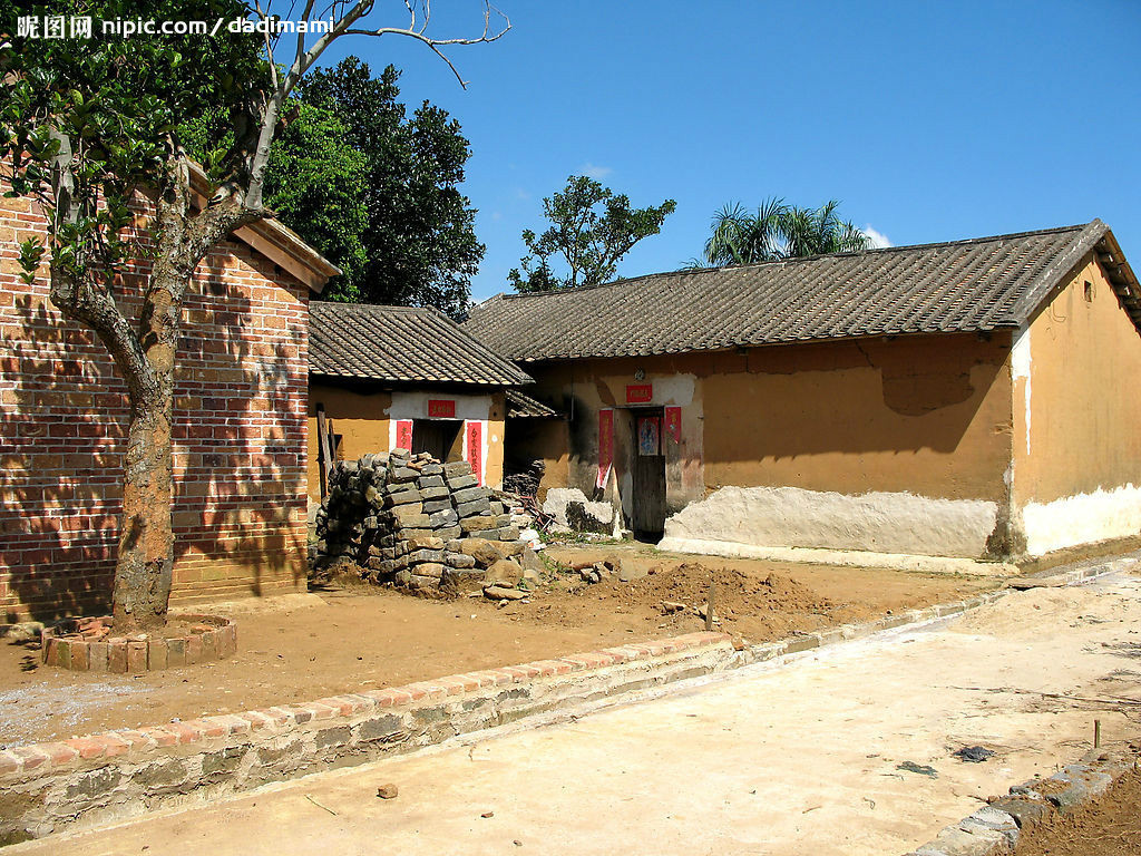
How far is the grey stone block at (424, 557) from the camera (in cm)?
1082.8
